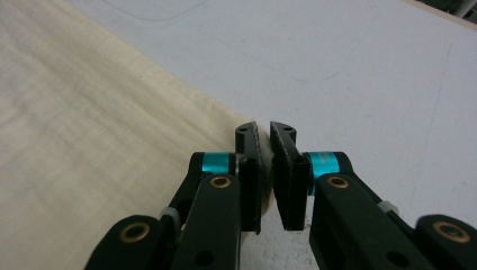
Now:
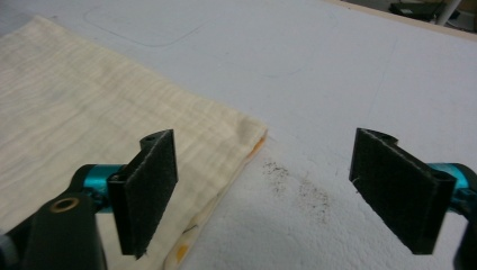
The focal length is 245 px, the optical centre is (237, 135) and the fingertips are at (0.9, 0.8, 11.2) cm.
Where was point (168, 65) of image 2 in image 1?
[164, 48]
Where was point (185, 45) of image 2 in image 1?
[188, 22]
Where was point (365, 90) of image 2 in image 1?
[417, 112]
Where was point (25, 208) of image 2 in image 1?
out of view
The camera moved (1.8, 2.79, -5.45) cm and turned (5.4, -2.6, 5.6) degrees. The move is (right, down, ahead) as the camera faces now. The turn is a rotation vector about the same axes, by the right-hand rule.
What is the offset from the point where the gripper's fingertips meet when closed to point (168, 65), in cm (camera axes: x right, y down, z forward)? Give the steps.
Match in image 1: (164, 48)
Lens distortion: small
With the camera's turn undone = (164, 48) rotated by (-5.4, 2.6, -5.6) degrees = (171, 81)
Shift in y = 81 − 65 = 16 px
Pixels from centre = 81 − 135 = -54 px
Depth = (focal length × move down − pixels from centre × move ahead) / shift = (245 × 2.79 − (-54) × (-5.45)) / 16 = (683.55 − 294.3) / 16 = 389.25 / 16 = 24.3 cm
Right of the camera = (x − centre x) × depth / focal length = (168 − 237) × 24.3 / 245 = -6.8 cm
Down from the camera = (y − centre y) × depth / focal length = (65 − 135) × 24.3 / 245 = -6.9 cm
From the fingertips = (right, down, depth) − fingertips = (-6.8, -6.9, 24.3) − (0.9, 0.8, 11.2) = (-7.7, -7.7, 13.1) cm
Between the fingers? no
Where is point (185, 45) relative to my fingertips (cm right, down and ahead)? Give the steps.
Match in image 1: (188, 22)
Lens distortion: small
With the camera's turn undone = (188, 22) rotated by (-5.4, 2.6, -5.6) degrees = (192, 54)
Shift in y = 54 − 45 = 9 px, too small to triangulate
Depth ≈ 26.3 cm
Right of the camera = (x − centre x) × depth / focal length = (185 − 237) × 26.3 / 245 = -5.6 cm
Down from the camera = (y − centre y) × depth / focal length = (45 − 135) × 26.3 / 245 = -9.7 cm
From the fingertips = (right, down, depth) − fingertips = (-5.6, -9.7, 26.3) − (0.9, 0.8, 11.2) = (-6.5, -10.5, 15.1) cm
Between the fingers? no
